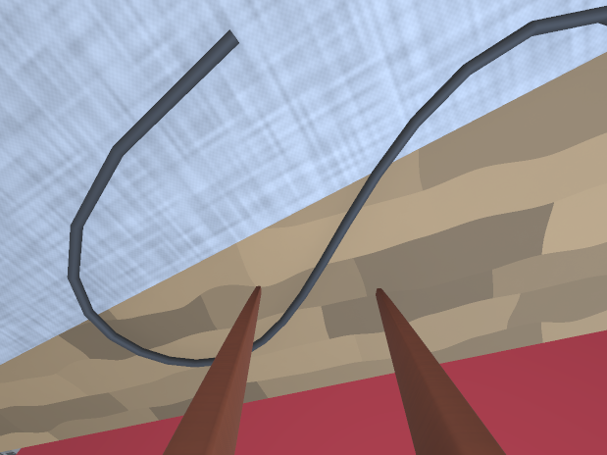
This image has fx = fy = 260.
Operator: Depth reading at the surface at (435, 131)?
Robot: 10.8 cm.
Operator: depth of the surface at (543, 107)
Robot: 10.5 cm.
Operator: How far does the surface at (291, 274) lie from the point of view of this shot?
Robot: 14.3 cm.
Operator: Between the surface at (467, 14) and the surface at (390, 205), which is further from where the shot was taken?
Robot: The surface at (390, 205).
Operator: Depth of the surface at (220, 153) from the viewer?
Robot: 11.1 cm.
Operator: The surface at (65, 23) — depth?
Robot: 9.1 cm.
